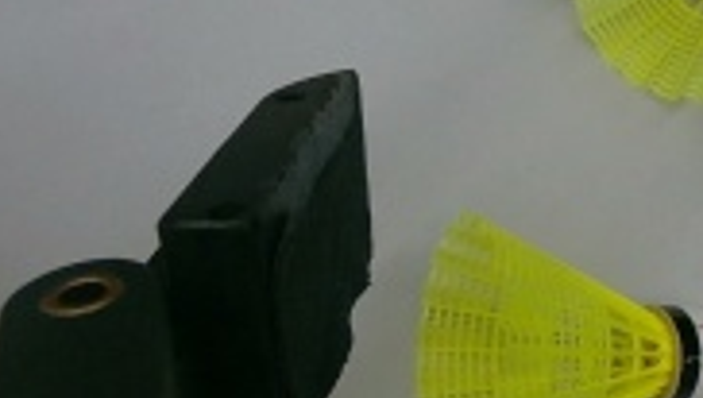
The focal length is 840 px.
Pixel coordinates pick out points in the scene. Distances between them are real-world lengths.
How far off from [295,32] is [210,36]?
0.026m

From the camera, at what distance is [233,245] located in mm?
78

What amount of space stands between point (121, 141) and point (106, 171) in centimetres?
1.0

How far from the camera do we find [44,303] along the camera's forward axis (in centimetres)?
8.0

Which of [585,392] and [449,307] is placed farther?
[449,307]

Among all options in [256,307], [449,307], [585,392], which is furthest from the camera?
[449,307]

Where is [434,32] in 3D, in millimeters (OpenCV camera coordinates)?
(27, -54, 271)

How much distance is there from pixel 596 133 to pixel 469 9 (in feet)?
0.196

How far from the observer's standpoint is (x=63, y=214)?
0.254 metres

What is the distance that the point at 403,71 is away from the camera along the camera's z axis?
0.266 m

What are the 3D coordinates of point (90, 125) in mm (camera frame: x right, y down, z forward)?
(-73, -22, 264)

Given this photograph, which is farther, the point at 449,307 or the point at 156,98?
the point at 156,98

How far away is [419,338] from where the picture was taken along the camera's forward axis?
0.233 metres

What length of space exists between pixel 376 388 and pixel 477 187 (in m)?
0.065

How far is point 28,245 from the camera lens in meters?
0.251

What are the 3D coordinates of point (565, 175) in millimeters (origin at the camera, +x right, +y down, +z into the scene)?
(65, -7, 249)

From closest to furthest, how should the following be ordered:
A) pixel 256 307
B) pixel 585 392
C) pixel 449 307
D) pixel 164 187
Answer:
pixel 256 307 < pixel 585 392 < pixel 449 307 < pixel 164 187

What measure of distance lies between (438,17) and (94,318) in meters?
0.214

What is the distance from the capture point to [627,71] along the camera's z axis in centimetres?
26.1

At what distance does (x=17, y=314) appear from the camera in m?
0.078

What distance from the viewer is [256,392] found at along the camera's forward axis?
0.082m

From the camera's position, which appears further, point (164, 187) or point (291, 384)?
point (164, 187)

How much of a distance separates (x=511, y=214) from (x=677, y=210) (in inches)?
2.03
